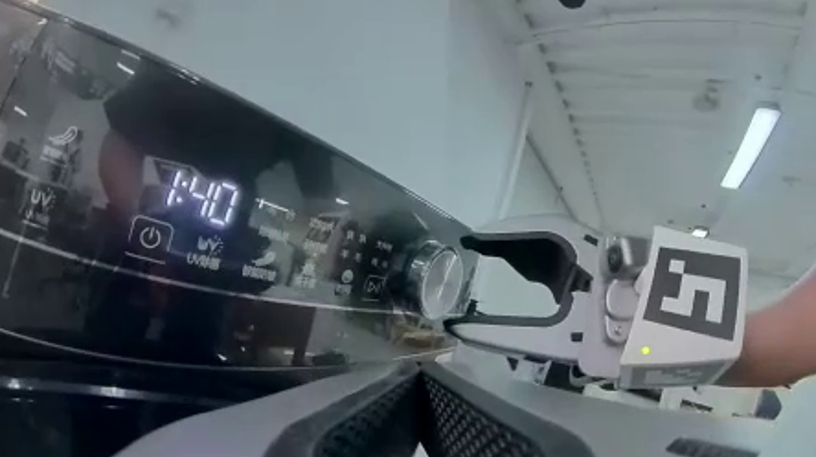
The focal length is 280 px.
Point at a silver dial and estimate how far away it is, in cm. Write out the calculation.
Position in the image: (438, 268)
Endpoints: (436, 243), (436, 320)
Size in pixels = 320 - 243 = 77 px
True size ≈ 6.6 cm
Distance from the camera = focal length * true size / size in pixels = 280 * 6.6 / 77 = 24.0 cm
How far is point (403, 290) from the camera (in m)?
0.215
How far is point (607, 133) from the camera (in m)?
2.645
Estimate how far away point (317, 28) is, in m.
0.844
